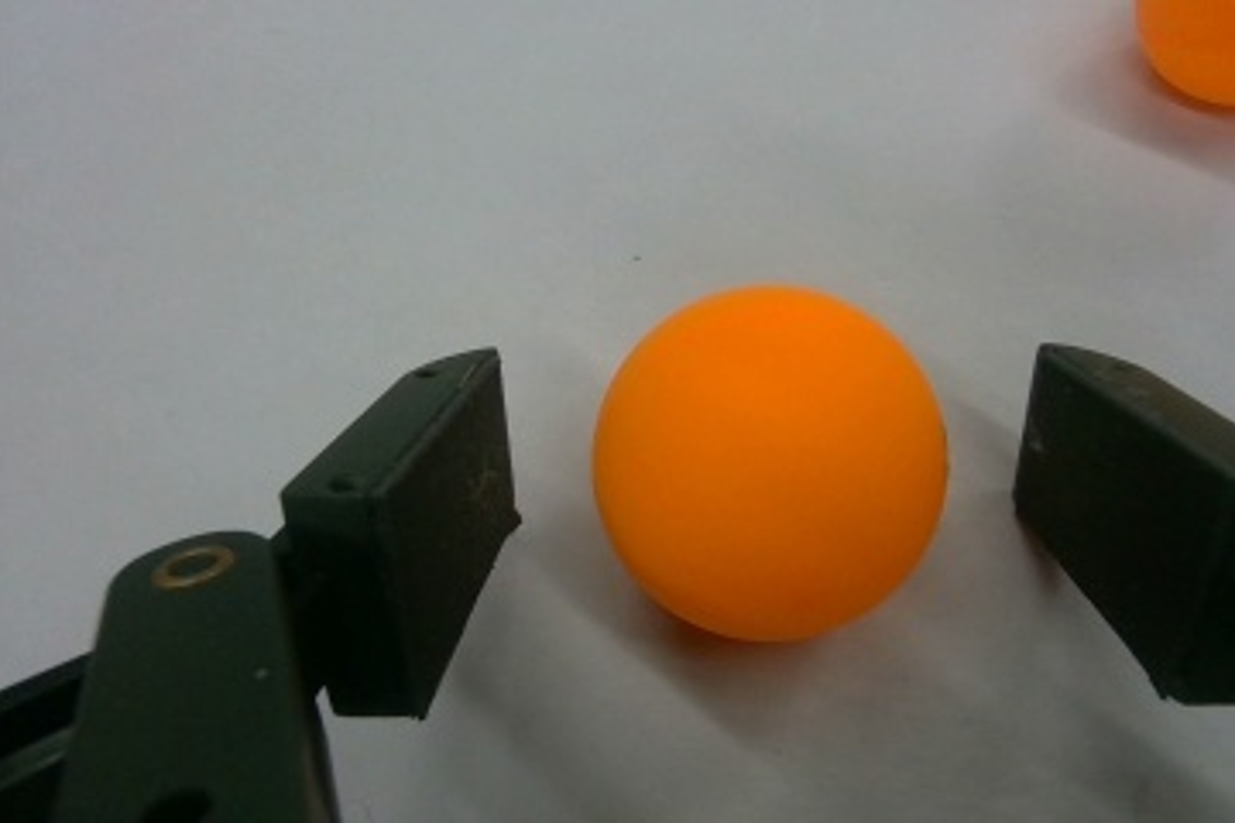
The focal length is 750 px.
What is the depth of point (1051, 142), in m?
0.127
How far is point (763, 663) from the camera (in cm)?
9.2
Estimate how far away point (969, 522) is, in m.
0.098
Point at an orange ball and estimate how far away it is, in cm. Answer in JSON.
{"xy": [770, 433], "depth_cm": 7.3}
